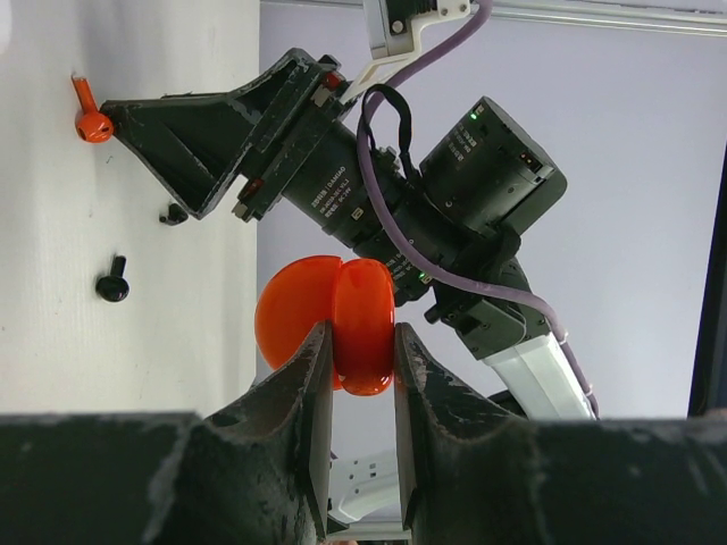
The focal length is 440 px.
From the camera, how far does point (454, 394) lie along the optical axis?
8.6cm

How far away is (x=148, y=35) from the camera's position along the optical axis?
0.302 metres

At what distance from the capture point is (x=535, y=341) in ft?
1.029

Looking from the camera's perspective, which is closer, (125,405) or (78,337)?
(78,337)

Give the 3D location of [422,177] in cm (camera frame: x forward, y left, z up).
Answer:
(25.4, -2.9, 5.4)

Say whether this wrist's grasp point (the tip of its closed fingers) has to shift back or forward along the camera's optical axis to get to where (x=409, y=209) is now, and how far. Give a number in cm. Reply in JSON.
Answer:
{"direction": "forward", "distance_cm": 10.8}

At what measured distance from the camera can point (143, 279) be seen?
30.8 cm

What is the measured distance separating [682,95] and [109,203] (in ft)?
3.294

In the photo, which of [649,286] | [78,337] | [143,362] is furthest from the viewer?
[649,286]

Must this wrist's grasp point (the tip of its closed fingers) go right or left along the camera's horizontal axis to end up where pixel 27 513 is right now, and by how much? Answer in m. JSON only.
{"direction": "left", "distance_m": 0.021}

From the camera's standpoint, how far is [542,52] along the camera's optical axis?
2.685 feet

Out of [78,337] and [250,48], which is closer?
[78,337]

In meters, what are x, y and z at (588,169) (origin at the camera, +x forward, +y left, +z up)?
(0.853, -0.423, 0.198)

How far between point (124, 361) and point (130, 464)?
29.0cm

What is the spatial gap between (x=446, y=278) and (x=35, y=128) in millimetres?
208

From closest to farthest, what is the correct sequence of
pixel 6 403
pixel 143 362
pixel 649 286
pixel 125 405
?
pixel 6 403, pixel 125 405, pixel 143 362, pixel 649 286

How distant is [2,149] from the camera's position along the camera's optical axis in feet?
0.567

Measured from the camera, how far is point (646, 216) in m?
0.873

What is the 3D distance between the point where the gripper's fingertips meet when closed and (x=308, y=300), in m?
0.023

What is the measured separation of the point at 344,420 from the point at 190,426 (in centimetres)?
88.1

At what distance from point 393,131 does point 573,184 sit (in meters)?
0.364

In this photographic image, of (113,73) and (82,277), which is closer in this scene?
(82,277)

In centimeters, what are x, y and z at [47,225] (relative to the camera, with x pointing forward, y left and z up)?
(20.1, 14.9, 2.1)

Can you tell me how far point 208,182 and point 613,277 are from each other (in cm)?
86.9

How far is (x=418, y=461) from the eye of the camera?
0.092 meters

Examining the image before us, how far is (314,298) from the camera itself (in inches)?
6.14

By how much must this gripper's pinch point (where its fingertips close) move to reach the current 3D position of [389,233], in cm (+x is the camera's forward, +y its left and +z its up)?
(9.3, -1.2, 4.0)
